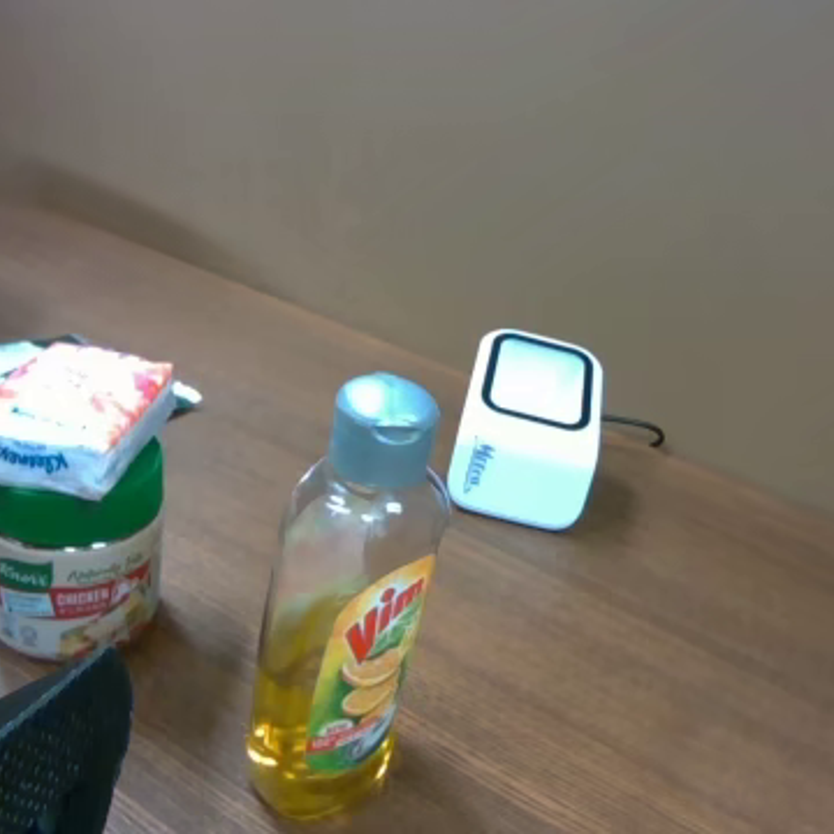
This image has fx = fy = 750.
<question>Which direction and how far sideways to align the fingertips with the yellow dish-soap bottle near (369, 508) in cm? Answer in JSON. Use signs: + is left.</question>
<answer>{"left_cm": 3.8}</answer>
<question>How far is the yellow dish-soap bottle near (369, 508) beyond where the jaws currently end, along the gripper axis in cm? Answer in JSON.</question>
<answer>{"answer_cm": 12.2}</answer>
